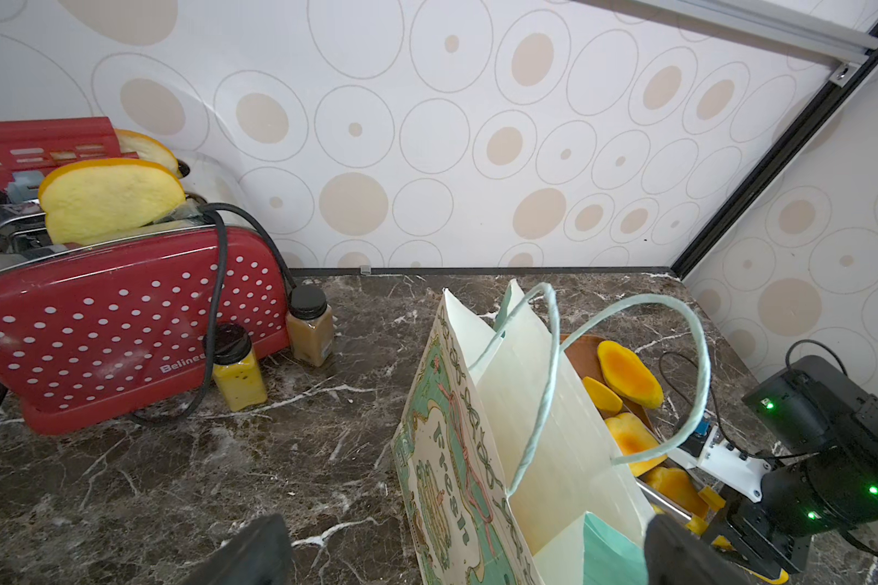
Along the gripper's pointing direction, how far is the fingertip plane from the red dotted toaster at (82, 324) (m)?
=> 0.224 m
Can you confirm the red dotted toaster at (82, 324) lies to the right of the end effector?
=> no
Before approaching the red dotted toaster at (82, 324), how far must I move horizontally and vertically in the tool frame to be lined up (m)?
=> left 0.331 m and down 0.054 m
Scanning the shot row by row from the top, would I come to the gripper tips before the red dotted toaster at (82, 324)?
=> no
